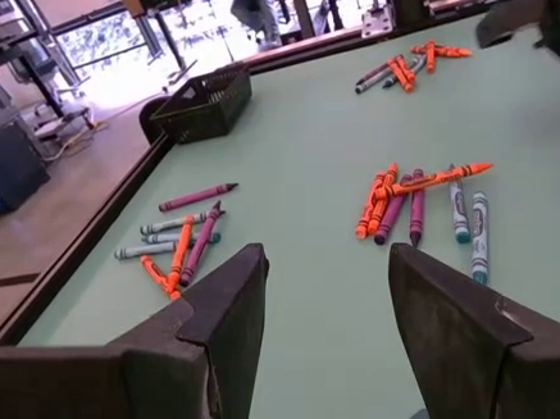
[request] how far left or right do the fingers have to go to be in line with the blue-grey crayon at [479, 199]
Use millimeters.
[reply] 127 millimeters right
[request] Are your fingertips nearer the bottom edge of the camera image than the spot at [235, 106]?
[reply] Yes
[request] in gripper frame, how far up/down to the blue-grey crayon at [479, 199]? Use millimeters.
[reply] 51 millimeters down
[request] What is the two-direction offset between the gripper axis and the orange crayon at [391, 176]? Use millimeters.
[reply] 78 millimeters right, then 54 millimeters down
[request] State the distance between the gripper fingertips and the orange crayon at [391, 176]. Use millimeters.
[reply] 262 millimeters
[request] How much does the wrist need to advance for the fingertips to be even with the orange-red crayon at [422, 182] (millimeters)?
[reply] 215 millimeters
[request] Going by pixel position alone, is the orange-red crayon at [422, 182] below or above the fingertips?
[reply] Above
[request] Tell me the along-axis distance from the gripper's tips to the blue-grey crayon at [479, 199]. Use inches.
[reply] 7.2 inches
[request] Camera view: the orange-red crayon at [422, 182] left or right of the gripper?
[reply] Right
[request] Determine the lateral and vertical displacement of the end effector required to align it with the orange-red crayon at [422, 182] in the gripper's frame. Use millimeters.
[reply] 95 millimeters right, then 50 millimeters down
